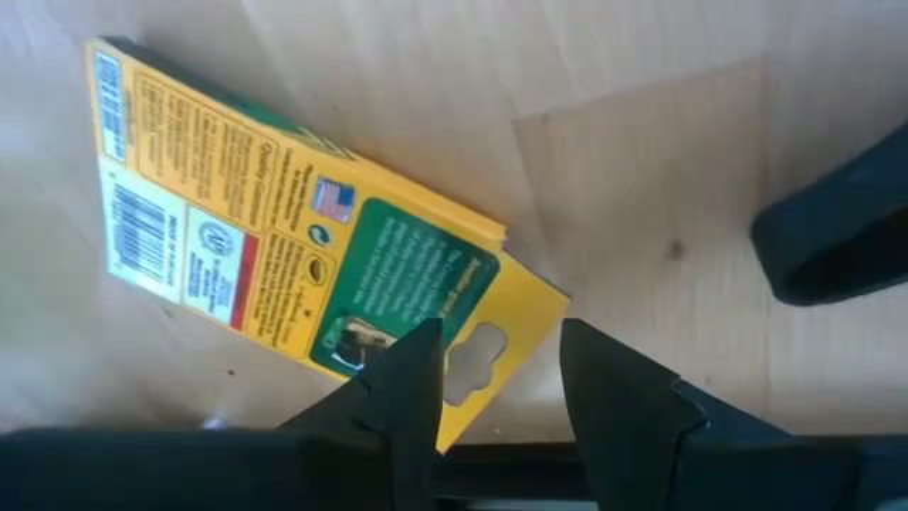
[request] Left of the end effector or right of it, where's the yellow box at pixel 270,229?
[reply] Left
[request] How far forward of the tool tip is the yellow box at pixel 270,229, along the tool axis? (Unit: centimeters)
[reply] 1.1 cm
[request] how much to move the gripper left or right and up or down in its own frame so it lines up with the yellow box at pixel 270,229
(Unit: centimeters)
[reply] Left: 5.6 cm and up: 2.4 cm
